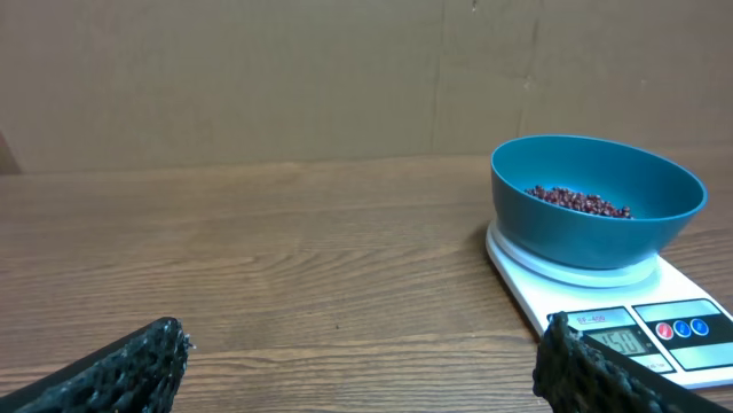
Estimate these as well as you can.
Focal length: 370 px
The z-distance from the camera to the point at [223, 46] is 520 mm.
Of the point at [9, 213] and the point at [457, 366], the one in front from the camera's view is the point at [457, 366].
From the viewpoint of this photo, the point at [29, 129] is 551 mm away.
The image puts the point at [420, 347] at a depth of 289 mm.
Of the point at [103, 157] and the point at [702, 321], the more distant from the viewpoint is the point at [103, 157].
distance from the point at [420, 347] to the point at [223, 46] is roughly 475 mm
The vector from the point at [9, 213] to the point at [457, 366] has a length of 584 mm.
